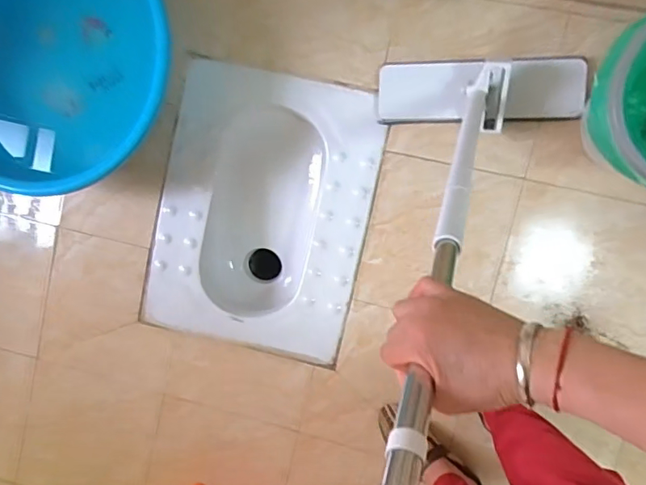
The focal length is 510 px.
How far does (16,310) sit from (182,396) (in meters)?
0.467

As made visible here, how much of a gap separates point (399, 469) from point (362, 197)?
73.8cm

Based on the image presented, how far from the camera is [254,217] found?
3.790 ft

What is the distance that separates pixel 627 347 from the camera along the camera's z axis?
96.4 cm

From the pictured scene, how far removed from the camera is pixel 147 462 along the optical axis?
109.8 cm

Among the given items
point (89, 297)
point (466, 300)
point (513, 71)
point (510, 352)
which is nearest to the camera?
point (510, 352)

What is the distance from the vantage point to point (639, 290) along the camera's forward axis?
966 mm

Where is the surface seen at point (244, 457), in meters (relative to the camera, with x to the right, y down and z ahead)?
(-0.171, 0.466, 1.101)

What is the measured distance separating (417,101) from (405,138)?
71 mm

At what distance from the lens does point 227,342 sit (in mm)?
1090

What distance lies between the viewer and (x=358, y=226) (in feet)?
3.344

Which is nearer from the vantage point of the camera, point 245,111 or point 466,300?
point 466,300

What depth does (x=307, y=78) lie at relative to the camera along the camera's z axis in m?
1.000

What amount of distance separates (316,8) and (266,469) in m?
0.954

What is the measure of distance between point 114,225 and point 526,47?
0.888 m

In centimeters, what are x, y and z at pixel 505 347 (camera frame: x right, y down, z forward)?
(12.1, 7.0, 34.8)

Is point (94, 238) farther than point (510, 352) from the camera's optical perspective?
Yes

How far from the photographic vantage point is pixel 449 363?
1.165 ft

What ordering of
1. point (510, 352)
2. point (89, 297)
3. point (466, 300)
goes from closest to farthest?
point (510, 352), point (466, 300), point (89, 297)

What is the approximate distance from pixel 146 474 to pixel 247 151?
2.434 feet

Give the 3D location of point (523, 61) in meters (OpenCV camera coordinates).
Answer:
(0.332, -0.300, 0.868)

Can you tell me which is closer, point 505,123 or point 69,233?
point 505,123

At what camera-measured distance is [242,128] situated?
109.8 centimetres
